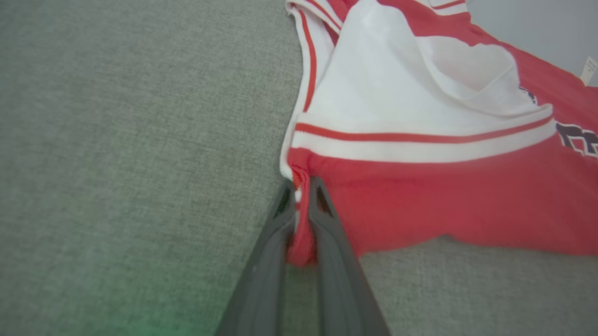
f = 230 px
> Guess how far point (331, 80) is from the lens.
12.9cm.
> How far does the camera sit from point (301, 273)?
8.9cm.
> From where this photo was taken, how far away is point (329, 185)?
10.3cm.
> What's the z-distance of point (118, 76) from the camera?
10.4cm.
